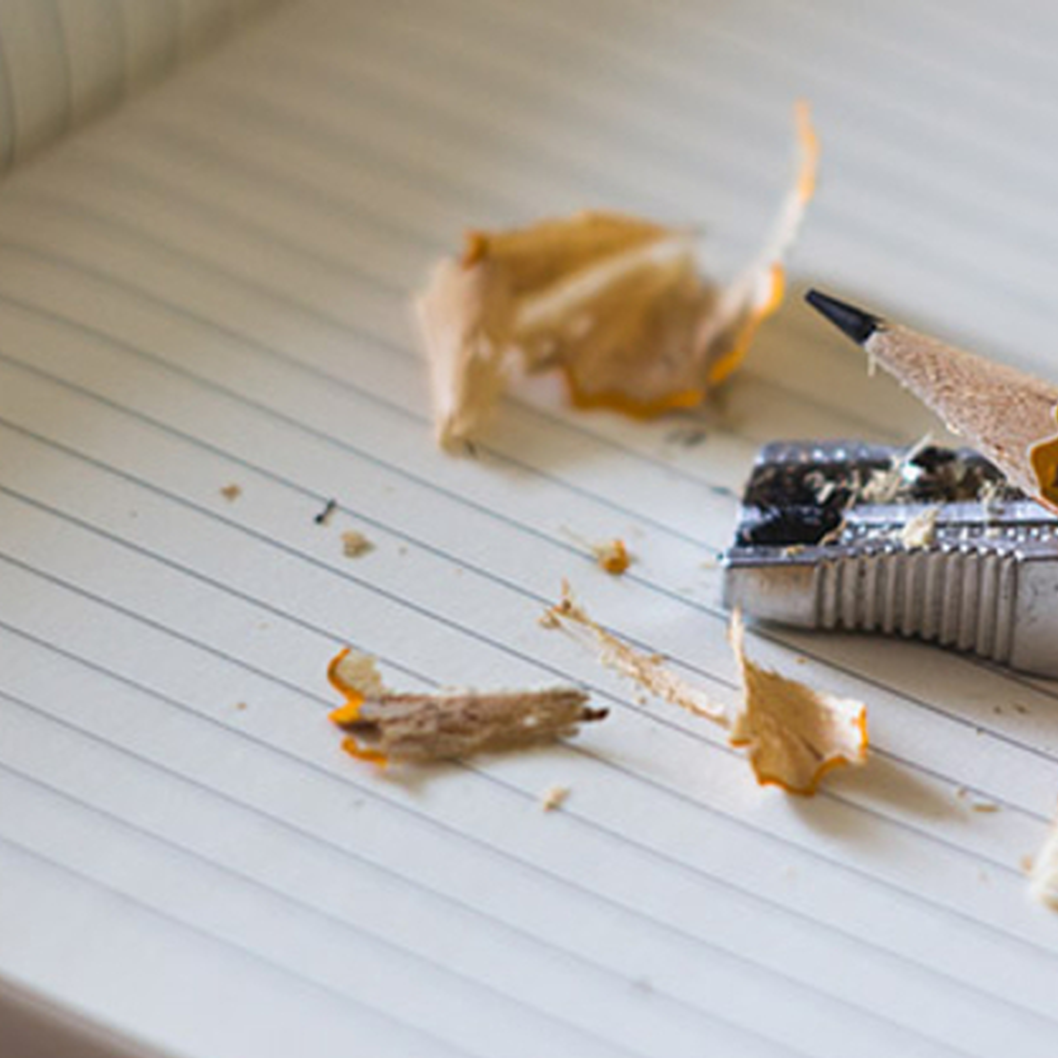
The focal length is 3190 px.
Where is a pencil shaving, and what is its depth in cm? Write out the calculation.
Position in the image: (600, 313)
Opposite edges: (427, 353), (782, 262)
Apparent size = √((782 - 427)² + (353 - 262)²) = 366 px
Physical size ≈ 2.5 cm
Depth = focal length · physical size / apparent size = 3190 · 2.5 / 366 = 21.8 cm
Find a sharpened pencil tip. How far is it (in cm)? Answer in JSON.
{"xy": [846, 315], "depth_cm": 19.1}
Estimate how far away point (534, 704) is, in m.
0.186
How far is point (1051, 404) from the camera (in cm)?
18.7
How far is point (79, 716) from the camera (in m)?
0.183
